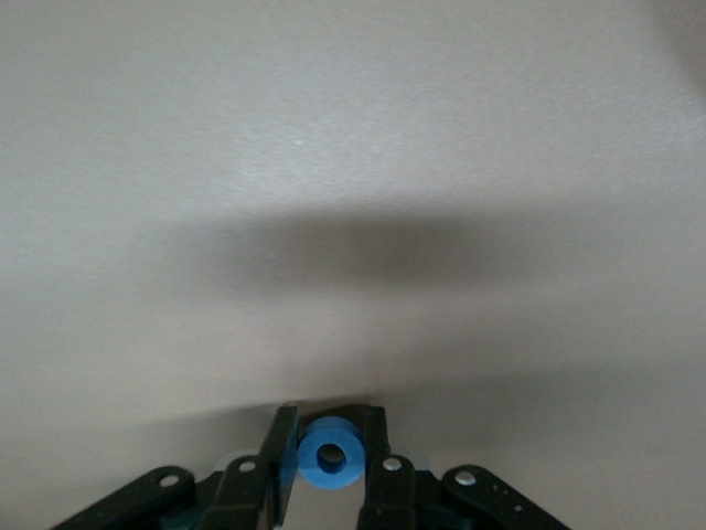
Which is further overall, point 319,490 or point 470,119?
point 319,490

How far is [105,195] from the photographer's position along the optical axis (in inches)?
5.97

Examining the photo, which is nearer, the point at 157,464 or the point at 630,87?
the point at 630,87

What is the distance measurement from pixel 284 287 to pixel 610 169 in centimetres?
12.3

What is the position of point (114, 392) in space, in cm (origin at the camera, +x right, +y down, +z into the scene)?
(-9.3, 4.7, 16.2)

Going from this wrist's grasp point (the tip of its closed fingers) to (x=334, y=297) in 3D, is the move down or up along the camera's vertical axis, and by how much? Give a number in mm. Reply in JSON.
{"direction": "up", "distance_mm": 52}

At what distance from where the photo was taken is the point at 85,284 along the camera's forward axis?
15.6cm

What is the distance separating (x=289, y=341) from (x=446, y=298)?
2.35 inches

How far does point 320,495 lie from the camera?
0.17 m

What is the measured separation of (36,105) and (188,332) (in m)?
0.10

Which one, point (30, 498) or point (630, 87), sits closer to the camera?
point (630, 87)

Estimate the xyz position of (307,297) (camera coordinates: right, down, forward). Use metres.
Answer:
(-0.018, 0.010, 0.156)

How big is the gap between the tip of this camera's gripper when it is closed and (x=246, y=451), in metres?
0.03

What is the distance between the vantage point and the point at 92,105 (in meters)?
0.15

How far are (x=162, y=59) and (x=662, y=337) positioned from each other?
0.20m

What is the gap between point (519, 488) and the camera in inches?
6.55

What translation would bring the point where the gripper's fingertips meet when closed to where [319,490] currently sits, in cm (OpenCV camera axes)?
(-0.4, 2.4, 0.3)

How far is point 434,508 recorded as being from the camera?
10.6 cm

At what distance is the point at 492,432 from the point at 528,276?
0.06m

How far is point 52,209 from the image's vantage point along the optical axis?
15.2 centimetres

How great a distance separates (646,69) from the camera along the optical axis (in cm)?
14.4

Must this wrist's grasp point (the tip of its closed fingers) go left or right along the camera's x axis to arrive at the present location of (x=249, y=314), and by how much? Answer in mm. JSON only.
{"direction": "left", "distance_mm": 29}

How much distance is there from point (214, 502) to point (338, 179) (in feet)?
0.34

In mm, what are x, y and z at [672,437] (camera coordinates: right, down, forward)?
(121, 64, 163)

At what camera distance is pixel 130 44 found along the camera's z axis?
0.14 meters
